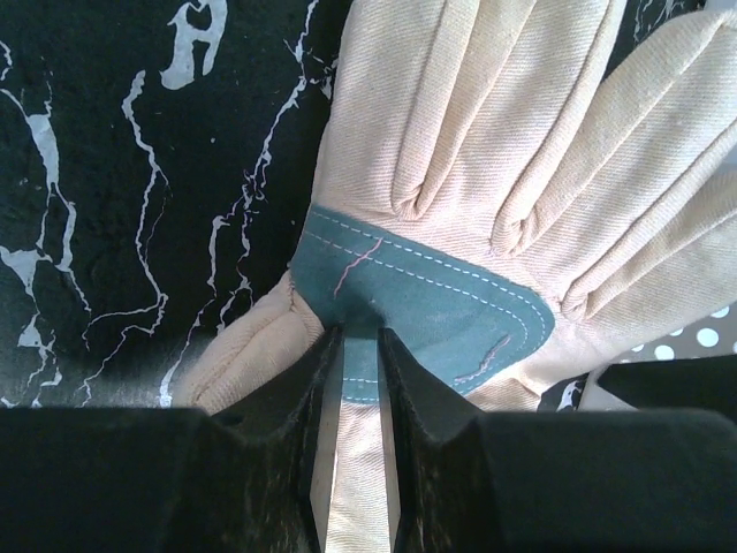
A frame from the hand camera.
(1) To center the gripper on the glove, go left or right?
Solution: right
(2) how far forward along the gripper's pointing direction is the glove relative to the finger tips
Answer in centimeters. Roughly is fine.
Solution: 4
